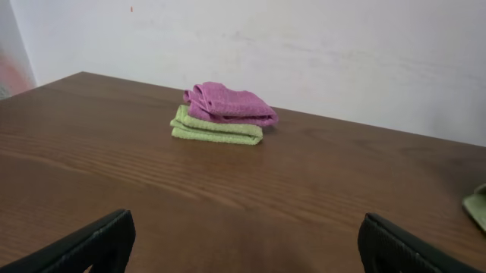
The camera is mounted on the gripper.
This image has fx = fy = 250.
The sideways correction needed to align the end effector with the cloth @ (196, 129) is 3.4 in left.
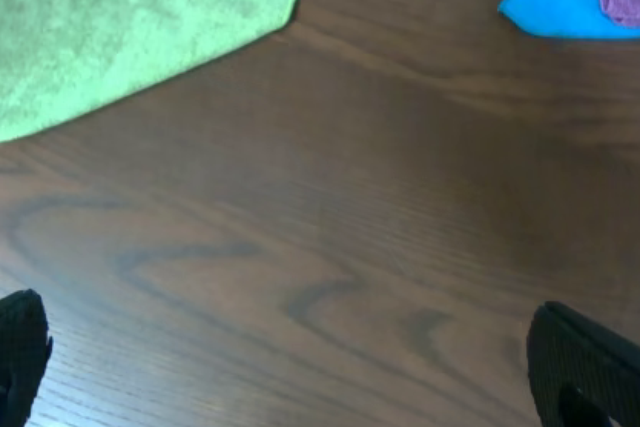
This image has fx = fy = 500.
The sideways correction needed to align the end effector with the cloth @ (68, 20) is 7.5 in left.
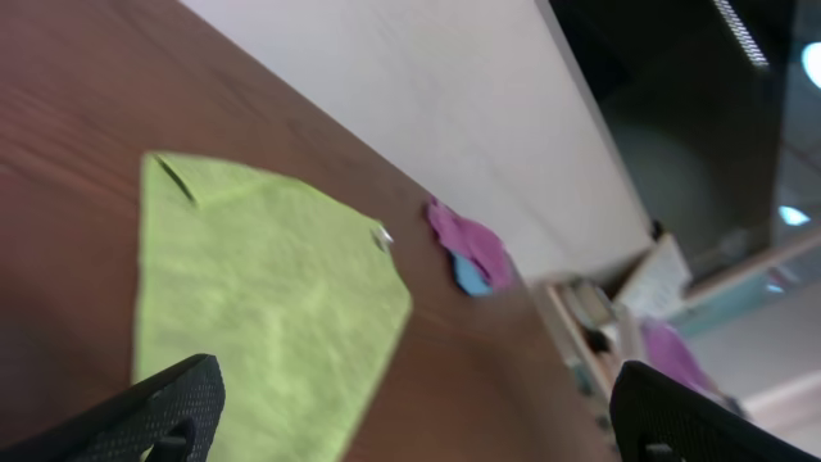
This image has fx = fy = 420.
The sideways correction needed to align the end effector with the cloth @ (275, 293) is 4.4 in left.
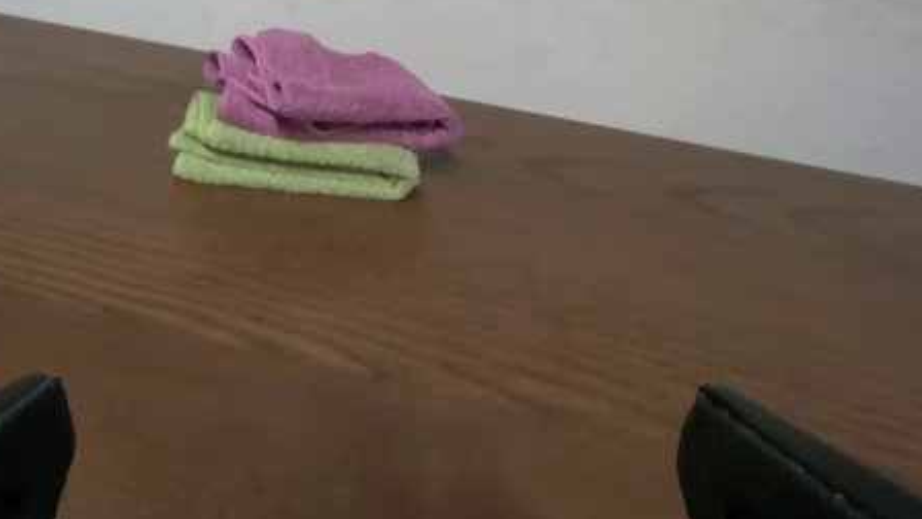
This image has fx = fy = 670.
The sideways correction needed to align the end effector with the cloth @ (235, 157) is 3.5 in left.
